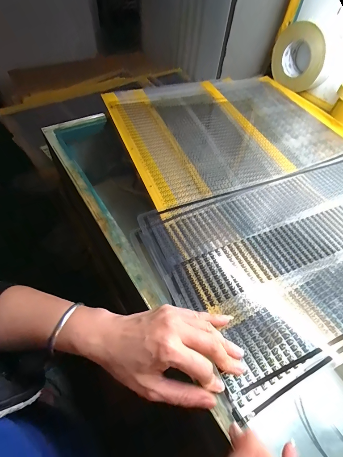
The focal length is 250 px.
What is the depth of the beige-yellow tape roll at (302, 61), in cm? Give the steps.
Edges: (299, 21), (298, 93)
True size ≈ 17.6 cm
Size in the image = √((299 - 298)² + (93 - 21)²) = 72 px
Distance = focal length · true size / size in the image = 250 · 17.6 / 72 = 61.1 cm
